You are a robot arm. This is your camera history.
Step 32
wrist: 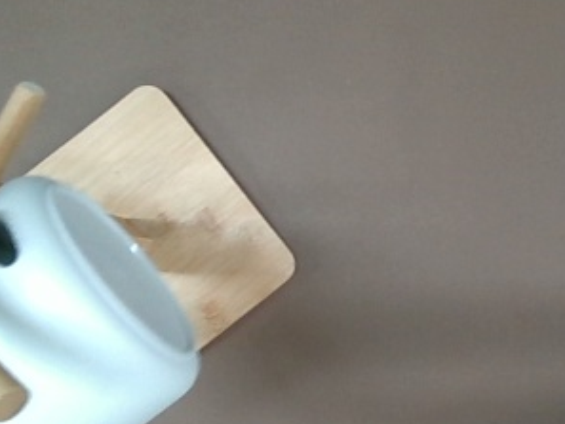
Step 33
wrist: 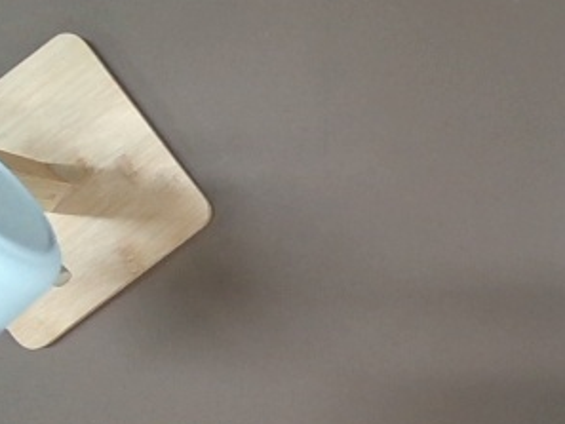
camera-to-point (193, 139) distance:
52.8cm
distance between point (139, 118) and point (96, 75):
4.1cm
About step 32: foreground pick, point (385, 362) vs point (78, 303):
Point (78, 303)
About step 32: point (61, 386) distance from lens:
20.6cm
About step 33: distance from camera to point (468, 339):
50.2cm
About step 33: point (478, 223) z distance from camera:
50.6cm
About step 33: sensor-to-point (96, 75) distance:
52.8cm
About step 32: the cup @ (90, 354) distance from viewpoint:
21.0cm
